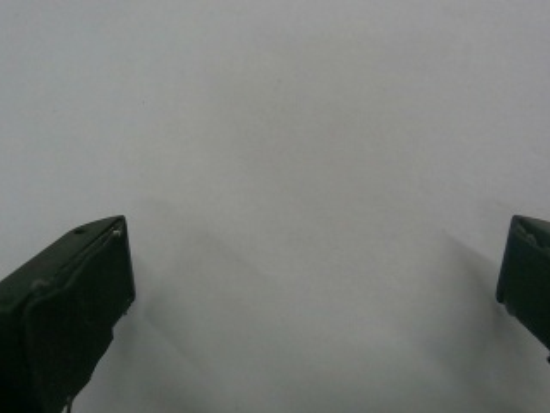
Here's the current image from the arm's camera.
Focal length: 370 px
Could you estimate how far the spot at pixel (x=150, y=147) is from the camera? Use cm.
12.4 centimetres.
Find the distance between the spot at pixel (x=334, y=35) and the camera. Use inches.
5.4 inches.
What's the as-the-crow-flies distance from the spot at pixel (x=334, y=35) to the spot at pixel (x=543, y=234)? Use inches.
3.9 inches.
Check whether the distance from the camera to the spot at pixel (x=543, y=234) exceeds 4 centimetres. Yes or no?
Yes.
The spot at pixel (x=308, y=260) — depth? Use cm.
11.2 centimetres.
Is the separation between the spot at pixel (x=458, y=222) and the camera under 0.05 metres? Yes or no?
No.
